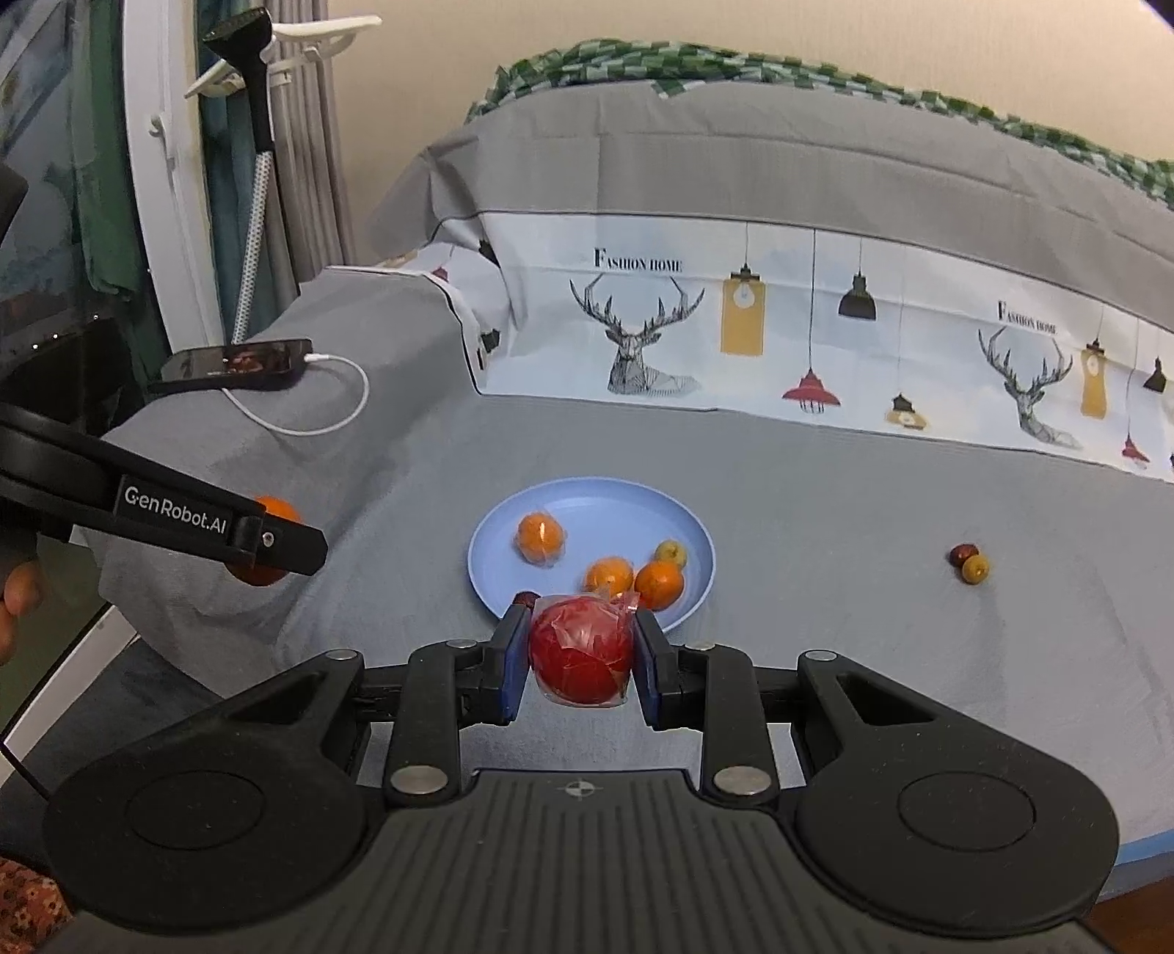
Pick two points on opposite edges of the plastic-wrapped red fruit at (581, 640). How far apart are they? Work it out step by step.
Actual size ~ 2.7 cm
Edges: (581, 595), (581, 706)
Apparent size = 706 - 595 = 111 px
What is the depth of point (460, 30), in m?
0.741
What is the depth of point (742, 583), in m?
0.431
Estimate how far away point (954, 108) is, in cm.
57.3
